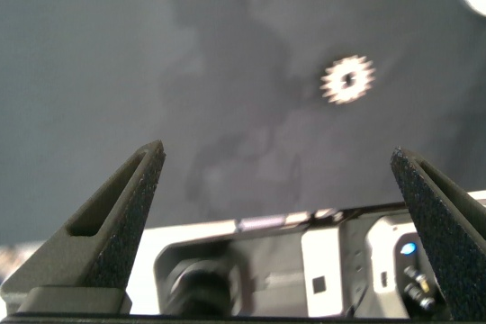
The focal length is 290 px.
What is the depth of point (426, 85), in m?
0.301
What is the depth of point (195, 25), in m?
0.250
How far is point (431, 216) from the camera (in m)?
0.097
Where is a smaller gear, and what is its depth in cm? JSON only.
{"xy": [348, 77], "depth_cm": 27.2}
